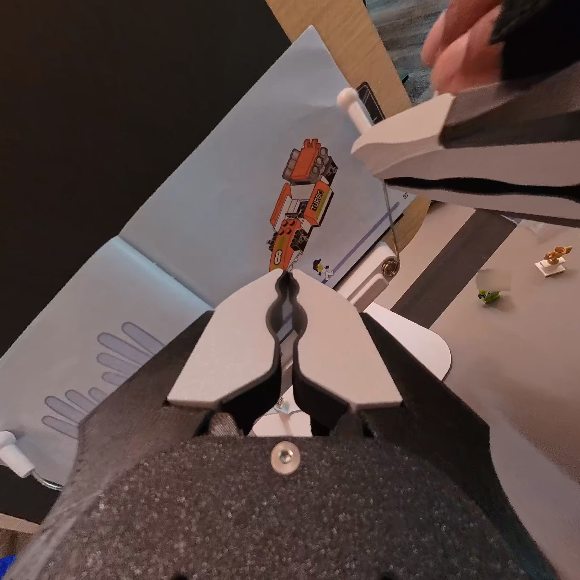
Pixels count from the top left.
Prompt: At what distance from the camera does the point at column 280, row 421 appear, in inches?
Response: 12.0

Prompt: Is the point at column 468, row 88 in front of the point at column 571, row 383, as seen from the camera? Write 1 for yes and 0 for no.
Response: 1

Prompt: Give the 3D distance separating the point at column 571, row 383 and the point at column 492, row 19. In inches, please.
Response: 10.8

